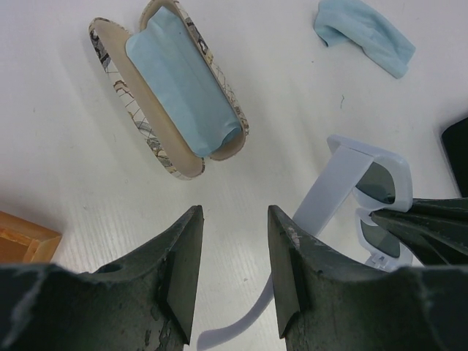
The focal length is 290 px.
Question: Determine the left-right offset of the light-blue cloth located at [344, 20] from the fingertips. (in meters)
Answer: 0.129 meters right

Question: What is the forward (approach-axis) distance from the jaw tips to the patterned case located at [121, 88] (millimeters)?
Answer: Approx. 122 millimeters

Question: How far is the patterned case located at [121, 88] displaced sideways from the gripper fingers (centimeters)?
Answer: 9.2 centimeters left

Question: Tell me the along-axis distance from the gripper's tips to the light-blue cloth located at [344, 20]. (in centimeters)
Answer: Approx. 27.0 centimeters

